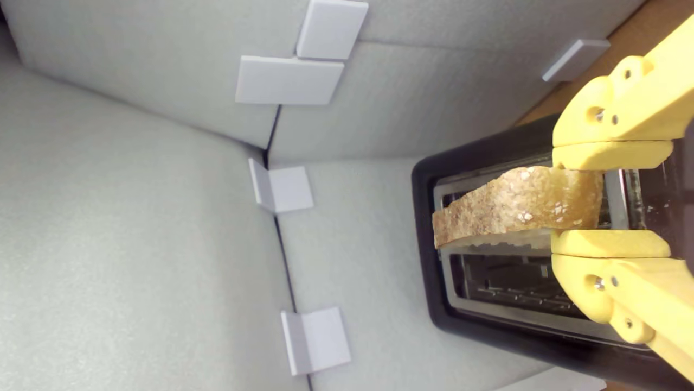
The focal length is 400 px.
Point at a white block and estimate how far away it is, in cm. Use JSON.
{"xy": [333, 20], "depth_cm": 44.3}
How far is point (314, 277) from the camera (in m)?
0.61
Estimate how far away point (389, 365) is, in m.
0.58
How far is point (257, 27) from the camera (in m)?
0.43
